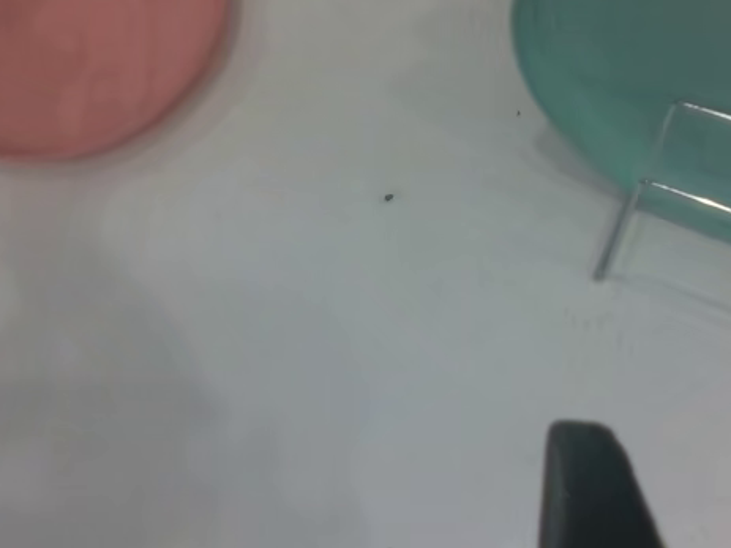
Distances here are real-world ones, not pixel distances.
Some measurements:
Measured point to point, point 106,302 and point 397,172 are 16.5 cm apart.
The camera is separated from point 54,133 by 54.5 cm.
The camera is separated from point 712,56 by 37.9 cm.
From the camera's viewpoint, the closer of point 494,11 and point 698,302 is point 698,302.
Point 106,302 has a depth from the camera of 50.0 cm.
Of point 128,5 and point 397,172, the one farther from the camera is point 128,5.
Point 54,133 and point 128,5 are 9.2 cm apart.
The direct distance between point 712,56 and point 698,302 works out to 11.5 cm.
